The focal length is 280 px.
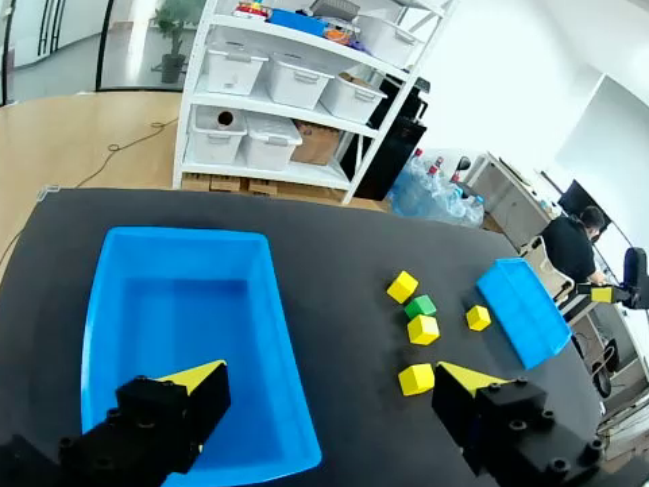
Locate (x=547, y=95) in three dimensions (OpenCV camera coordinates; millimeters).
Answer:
(2381, -1674, 2053)

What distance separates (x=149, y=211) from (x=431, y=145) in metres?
2.432

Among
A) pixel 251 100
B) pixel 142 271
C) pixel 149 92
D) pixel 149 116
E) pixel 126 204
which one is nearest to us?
pixel 142 271

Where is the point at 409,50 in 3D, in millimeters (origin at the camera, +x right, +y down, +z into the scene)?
(457, -1075, 1256)

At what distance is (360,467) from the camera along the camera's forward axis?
21.7cm

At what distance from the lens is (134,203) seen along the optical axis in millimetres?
343

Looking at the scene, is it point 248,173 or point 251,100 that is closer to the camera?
point 251,100

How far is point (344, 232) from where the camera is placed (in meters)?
0.472

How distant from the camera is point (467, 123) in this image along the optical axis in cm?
220.2

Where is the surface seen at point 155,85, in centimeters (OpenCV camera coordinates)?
(-172.6, -165.3, 221.4)

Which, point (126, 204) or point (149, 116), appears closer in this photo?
point (126, 204)

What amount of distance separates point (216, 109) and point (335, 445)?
4.924 feet

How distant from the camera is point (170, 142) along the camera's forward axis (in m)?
1.739

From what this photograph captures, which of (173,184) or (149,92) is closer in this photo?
(173,184)

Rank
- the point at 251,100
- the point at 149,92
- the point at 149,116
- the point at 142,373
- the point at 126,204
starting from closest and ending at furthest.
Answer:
the point at 142,373 < the point at 126,204 < the point at 251,100 < the point at 149,116 < the point at 149,92

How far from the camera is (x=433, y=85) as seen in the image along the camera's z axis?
1886 mm

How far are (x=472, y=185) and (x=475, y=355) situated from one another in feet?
9.493

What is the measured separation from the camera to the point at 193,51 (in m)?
0.986

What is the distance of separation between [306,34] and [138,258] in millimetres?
1310

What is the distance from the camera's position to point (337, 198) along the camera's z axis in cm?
196.5

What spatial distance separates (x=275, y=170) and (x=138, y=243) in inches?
57.18

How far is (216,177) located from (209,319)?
4.868ft

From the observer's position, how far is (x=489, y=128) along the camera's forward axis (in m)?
2.280
